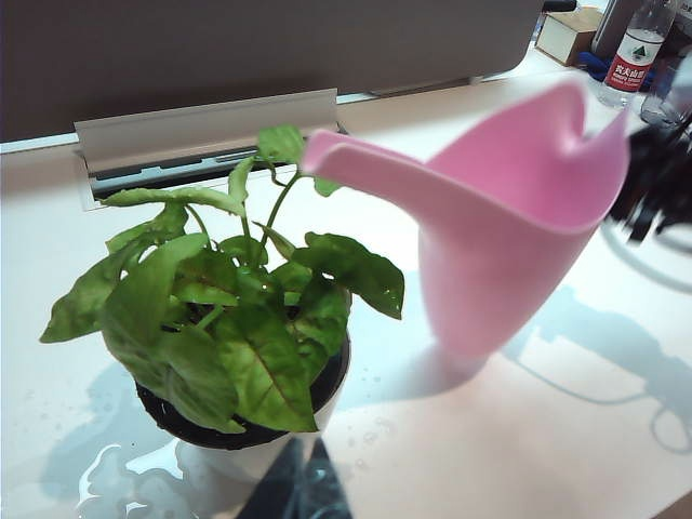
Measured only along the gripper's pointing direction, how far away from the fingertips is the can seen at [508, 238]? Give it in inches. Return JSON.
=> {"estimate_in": 8.8}
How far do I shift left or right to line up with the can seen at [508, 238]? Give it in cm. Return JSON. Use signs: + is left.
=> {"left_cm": -10.7}
